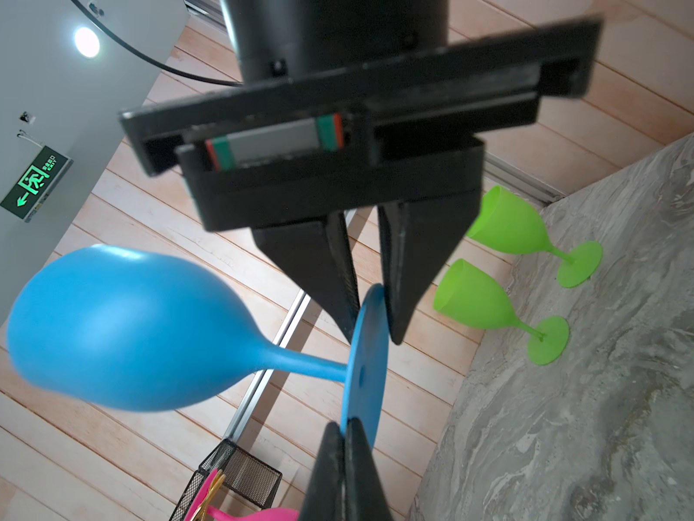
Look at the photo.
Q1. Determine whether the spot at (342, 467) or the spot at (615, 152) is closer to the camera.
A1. spot at (342, 467)

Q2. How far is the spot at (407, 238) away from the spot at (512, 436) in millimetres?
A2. 461

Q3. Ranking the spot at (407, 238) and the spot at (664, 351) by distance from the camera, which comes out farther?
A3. spot at (664, 351)

